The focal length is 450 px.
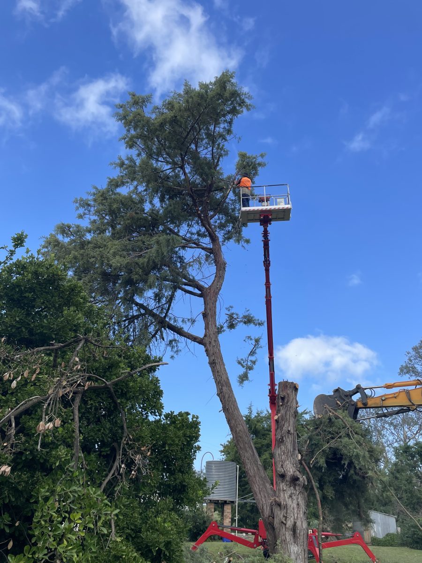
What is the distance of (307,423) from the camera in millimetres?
16031

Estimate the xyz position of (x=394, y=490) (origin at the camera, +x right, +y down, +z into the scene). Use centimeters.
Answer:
(1059, 1205, 2577)

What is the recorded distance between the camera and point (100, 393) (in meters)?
7.25

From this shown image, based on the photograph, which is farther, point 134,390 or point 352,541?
point 352,541

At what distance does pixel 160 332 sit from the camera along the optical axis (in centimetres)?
1385

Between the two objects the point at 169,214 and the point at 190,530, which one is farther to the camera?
the point at 190,530

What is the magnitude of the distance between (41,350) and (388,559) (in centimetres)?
1562

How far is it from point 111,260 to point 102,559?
7907mm

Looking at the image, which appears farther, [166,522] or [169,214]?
[169,214]

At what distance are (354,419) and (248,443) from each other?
4663 millimetres

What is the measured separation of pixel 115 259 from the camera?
11758 mm

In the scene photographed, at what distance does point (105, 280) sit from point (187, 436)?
6151 millimetres

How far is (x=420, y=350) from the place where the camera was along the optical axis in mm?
37500

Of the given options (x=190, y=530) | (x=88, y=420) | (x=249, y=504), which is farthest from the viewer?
(x=249, y=504)

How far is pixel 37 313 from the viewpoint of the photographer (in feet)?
27.1

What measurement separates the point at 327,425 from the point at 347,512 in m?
3.77

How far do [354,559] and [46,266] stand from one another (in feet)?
42.5

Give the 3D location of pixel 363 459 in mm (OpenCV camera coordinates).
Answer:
(4739, 5528, 13906)

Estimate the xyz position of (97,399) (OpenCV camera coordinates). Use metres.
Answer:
(-1.83, 1.90, 7.21)

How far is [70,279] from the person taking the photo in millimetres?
8891

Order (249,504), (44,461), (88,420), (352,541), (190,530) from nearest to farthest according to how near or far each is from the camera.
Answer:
(44,461) → (88,420) → (352,541) → (190,530) → (249,504)

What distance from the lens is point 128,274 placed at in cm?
1230

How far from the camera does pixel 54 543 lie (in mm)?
4348
